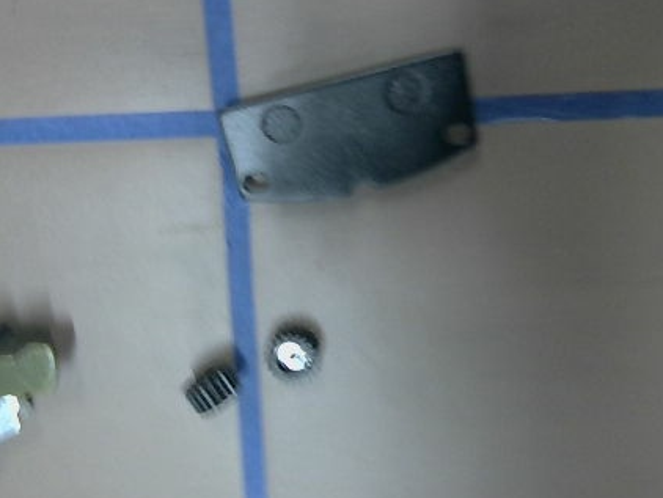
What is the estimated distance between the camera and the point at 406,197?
27.8cm

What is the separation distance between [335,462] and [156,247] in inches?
4.73

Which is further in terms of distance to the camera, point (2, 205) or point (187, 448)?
point (187, 448)

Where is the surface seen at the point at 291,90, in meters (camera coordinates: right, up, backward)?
(-0.014, 0.057, -0.265)

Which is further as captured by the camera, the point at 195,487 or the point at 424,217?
the point at 195,487

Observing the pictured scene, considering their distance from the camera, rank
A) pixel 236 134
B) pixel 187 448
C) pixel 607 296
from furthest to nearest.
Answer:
pixel 187 448, pixel 607 296, pixel 236 134

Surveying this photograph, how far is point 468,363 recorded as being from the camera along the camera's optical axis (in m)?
0.297

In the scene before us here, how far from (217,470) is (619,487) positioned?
175mm

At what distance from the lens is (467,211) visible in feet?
0.915

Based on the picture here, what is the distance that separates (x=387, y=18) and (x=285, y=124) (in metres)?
0.052

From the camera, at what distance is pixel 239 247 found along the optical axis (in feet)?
0.938

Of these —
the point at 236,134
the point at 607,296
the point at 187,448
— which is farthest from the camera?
the point at 187,448

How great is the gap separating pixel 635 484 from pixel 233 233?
8.00 inches

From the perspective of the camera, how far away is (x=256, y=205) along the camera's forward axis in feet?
0.921

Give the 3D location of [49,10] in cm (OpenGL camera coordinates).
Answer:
(-10.0, 8.5, -26.2)

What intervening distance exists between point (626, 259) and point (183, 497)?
21.3cm

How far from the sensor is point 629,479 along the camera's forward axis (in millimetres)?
312

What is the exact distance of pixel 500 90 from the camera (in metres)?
0.266

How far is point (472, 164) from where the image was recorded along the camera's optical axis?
274 mm

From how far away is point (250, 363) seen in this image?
0.986 feet

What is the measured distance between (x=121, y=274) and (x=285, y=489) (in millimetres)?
118

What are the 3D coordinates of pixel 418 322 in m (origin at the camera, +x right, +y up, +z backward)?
(0.035, -0.030, -0.293)

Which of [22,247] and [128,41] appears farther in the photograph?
[22,247]
